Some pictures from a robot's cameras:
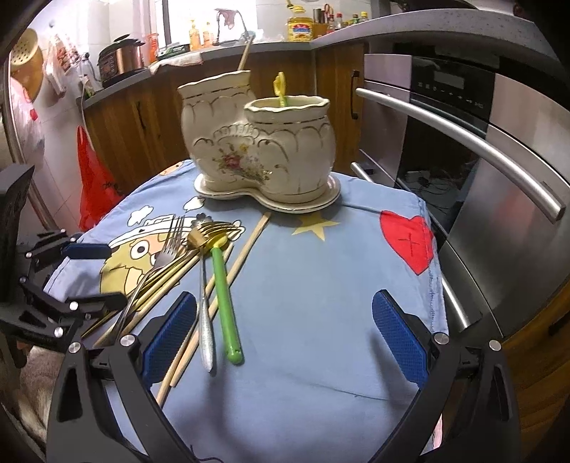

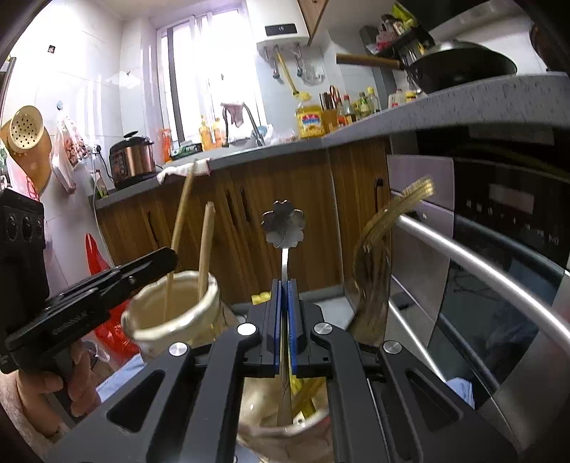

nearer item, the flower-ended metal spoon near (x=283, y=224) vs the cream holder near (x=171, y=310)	The flower-ended metal spoon
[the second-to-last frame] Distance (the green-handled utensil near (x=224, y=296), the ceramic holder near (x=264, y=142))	5.1 inches
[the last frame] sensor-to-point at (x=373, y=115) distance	13.7 inches
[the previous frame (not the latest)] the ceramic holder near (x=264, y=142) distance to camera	6.9 inches
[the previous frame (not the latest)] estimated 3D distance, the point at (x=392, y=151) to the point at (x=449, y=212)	7.8 inches
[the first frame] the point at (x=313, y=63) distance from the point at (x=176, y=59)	23.6 inches
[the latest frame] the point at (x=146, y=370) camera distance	2.0 inches
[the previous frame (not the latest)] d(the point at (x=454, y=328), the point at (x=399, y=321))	10.6 inches
